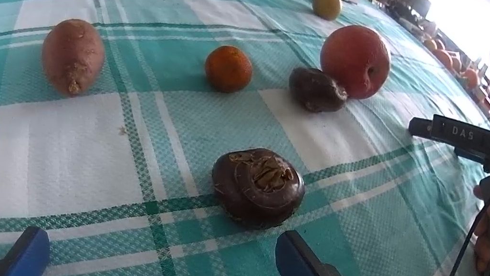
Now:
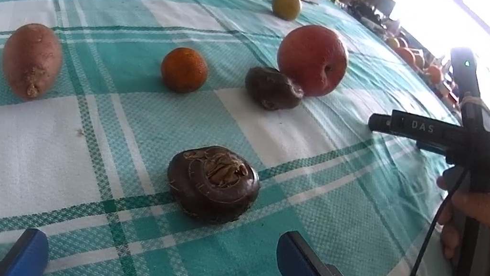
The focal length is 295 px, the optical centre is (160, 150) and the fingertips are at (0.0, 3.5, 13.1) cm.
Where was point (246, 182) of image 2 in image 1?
[292, 186]
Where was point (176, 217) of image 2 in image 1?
[220, 221]
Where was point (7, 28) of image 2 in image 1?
[46, 24]
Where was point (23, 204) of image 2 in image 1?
[62, 203]
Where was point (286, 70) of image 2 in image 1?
[330, 72]
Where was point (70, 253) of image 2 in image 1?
[110, 254]
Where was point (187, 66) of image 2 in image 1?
[232, 65]
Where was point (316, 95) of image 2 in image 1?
[359, 98]
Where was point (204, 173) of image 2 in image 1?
[250, 177]
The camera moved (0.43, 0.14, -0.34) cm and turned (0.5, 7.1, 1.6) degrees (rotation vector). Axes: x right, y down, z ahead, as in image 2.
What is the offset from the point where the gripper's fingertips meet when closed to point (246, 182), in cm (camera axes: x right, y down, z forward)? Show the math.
Match in image 1: (292, 186)
Lens distortion: too large to triangulate
Depth by eye ≈ 13.8 cm
Right of the camera ≈ 4.2 cm
Down from the camera ≈ 1.5 cm
Offset = (right, down, depth) - fingertips = (4.2, 1.5, 13.8) - (0.0, 3.5, 13.1) = (4.2, -2.0, 0.7) cm
Between the fingers? maybe
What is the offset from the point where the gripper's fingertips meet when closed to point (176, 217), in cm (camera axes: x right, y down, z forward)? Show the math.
Match in image 1: (220, 221)
Lens distortion: small
Without the rotation = (220, 221) rotated by (-0.5, -7.1, -1.6) degrees = (185, 221)
Shift in x = 185 - 176 = 9 px, too small to triangulate
Depth by eye ≈ 14.0 cm
Right of the camera = (x - centre x) * depth / focal length = (176 - 160) * 14.0 / 295 = 0.8 cm
Down from the camera = (y - centre y) * depth / focal length = (217 - 150) * 14.0 / 295 = 3.2 cm
Offset = (right, down, depth) - fingertips = (0.8, 3.2, 14.0) - (0.0, 3.5, 13.1) = (0.8, -0.3, 0.9) cm
Between the fingers? maybe
